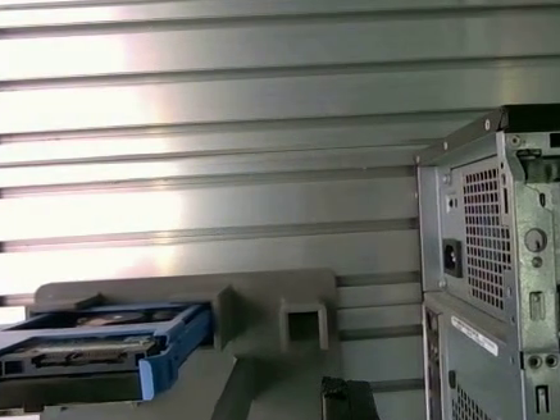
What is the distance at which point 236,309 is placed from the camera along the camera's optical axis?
371mm

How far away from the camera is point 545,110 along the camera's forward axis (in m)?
0.202

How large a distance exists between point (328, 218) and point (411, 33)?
0.154 metres

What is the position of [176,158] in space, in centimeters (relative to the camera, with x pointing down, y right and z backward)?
(-3.9, -7.6, -38.2)

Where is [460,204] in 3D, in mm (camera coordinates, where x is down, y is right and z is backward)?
(-4, 115, -314)

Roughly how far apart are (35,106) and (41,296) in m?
0.140

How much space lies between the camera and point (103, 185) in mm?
384

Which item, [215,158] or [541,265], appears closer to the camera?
[541,265]

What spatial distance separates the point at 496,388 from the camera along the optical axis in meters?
0.227

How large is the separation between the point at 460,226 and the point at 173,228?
0.668ft

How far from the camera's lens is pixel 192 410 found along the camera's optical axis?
1.212ft

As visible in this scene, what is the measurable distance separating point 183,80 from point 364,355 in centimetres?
24.5

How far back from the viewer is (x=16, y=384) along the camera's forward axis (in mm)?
226

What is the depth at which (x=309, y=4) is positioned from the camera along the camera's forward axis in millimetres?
379

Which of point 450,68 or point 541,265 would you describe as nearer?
point 541,265

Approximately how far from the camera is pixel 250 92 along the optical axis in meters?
0.380

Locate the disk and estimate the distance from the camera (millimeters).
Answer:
(73, 355), 229 millimeters
